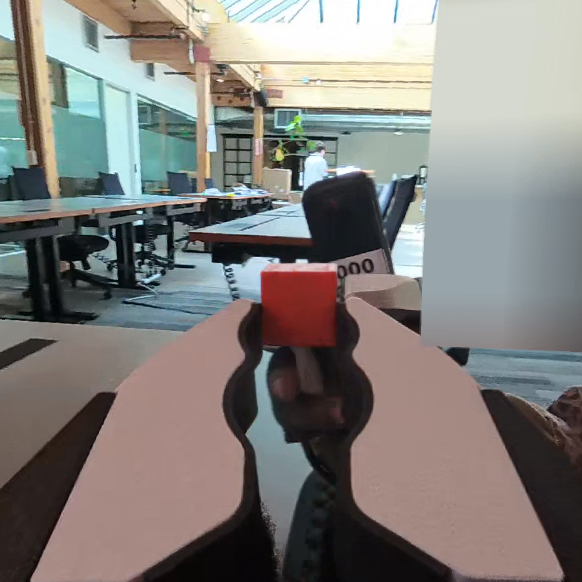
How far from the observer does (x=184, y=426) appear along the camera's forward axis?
0.279 ft

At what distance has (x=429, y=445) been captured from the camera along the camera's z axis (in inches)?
3.13

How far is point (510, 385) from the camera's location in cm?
248.1

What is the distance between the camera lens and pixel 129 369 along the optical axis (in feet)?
2.180

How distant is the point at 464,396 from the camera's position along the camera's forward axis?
0.090m

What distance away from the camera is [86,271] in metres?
4.273
